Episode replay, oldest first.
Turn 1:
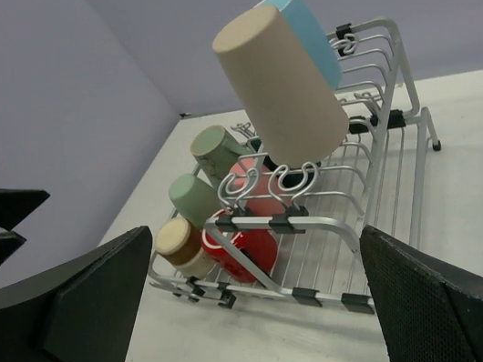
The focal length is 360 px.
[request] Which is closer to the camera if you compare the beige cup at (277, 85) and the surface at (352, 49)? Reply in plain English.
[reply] The beige cup at (277, 85) is closer.
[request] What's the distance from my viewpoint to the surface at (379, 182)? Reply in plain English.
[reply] Depth: 57.1 cm.
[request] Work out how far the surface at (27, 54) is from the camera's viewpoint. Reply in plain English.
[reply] It's 81.4 cm away.
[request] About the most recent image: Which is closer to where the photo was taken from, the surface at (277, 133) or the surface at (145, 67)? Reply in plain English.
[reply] That's the surface at (277, 133).
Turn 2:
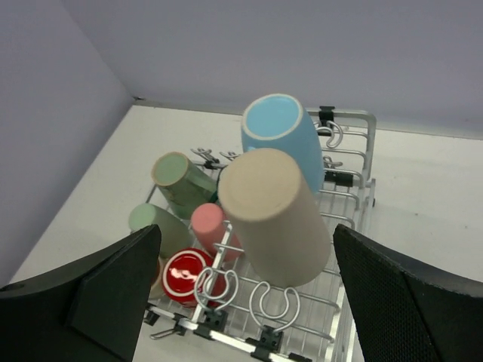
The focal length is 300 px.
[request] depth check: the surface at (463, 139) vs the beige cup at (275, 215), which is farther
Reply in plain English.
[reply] The surface at (463, 139), it's more distant.
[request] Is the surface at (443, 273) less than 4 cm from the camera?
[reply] no
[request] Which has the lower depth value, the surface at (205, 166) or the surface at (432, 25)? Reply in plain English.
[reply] Pretty sure it's the surface at (432, 25).
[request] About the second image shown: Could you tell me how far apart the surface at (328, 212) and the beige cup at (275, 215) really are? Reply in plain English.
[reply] roughly 40.8 cm
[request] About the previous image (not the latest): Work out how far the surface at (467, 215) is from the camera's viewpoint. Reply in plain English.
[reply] Its depth is about 46.5 cm.
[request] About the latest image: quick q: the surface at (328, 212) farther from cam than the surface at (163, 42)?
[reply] no
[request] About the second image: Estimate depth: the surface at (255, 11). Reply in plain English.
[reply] It's about 55.7 cm away.
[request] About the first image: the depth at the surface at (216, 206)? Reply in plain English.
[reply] The camera is 59.7 cm from the surface at (216, 206).
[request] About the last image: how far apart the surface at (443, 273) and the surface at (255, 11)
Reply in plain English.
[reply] I'd say 59.5 cm.
